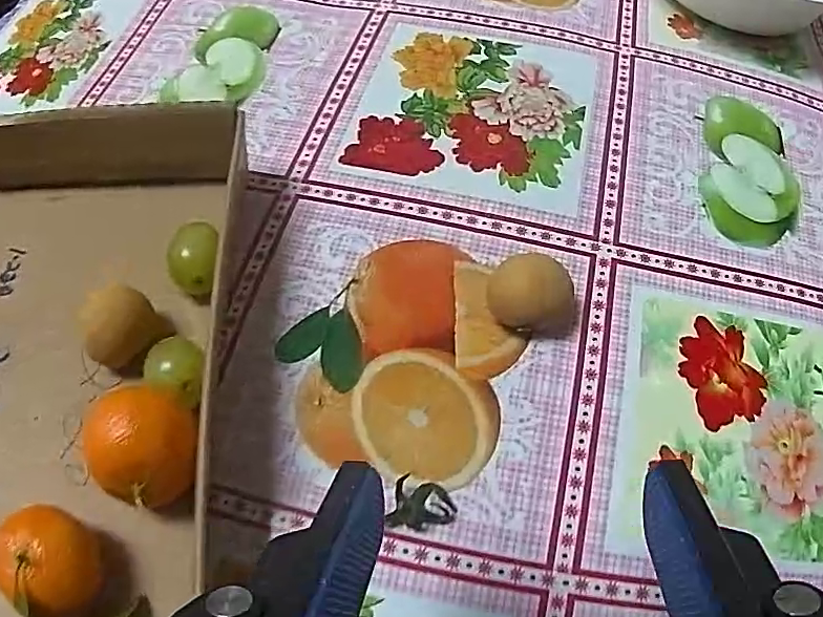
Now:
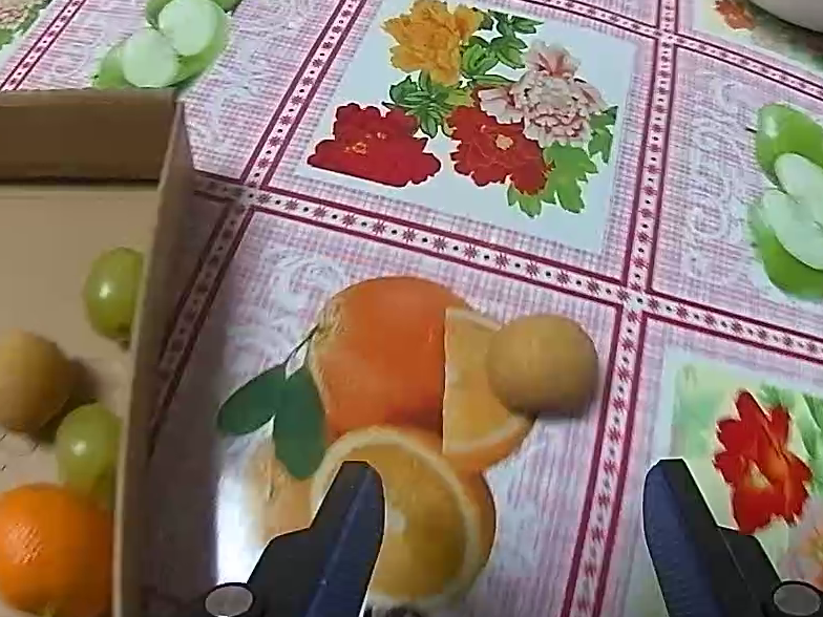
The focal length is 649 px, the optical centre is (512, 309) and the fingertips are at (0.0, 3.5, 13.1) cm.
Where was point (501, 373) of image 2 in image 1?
[499, 306]
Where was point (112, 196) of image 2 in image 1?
[182, 190]
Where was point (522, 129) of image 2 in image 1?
[508, 128]
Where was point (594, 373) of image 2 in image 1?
[574, 305]
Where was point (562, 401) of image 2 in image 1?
[549, 326]
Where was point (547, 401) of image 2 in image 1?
[537, 326]
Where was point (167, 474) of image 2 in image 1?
[234, 395]
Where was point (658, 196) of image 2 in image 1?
[621, 172]
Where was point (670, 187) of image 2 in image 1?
[631, 165]
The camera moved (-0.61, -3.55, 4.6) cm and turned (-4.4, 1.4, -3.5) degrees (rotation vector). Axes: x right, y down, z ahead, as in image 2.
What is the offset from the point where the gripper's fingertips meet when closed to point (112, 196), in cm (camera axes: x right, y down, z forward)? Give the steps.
Match in image 1: (182, 190)
Lens distortion: large, but it mostly cancels out here
Corrected for the turn = (182, 190) rotated by (4.4, -1.4, 3.5) degrees = (165, 115)
Shift in y = 115 - 196 = -81 px
Pixels from centre = 115 - 309 = -194 px
Depth = (focal length * move down - pixels from centre * move ahead) / shift = (649 * (-3.55) - (-194) * 4.6) / (-81) = (-2303.95 - (-892.4)) / (-81) = -1411.55 / (-81) = 17.4 cm
Right of the camera: about -12.6 cm
Down from the camera: about -3.5 cm
From the fingertips = (right, down, depth) - fingertips = (-12.6, -3.5, 17.4) - (0.0, 3.5, 13.1) = (-12.6, -7.0, 4.3) cm
Between the fingers? no
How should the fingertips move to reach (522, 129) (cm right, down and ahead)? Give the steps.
Match in image 1: (508, 128)
Lens distortion: small
Corrected for the turn = (508, 128) rotated by (4.4, -1.4, 3.5) degrees = (505, 73)
Shift in y = 73 - 129 = -56 px
Pixels from centre = 73 - 309 = -236 px
Depth = (focal length * move down - pixels from centre * move ahead) / shift = (649 * (-3.55) - (-236) * 4.6) / (-56) = (-2303.95 - (-1085.6)) / (-56) = -1218.35 / (-56) = 21.8 cm
Right of the camera = (x - centre x) * depth / focal length = (522 - 512) * 21.8 / 649 = 0.3 cm
Down from the camera = (y - centre y) * depth / focal length = (129 - 309) * 21.8 / 649 = -6.0 cm
From the fingertips = (right, down, depth) - fingertips = (0.3, -6.0, 21.8) - (0.0, 3.5, 13.1) = (0.3, -9.5, 8.7) cm
Between the fingers? no
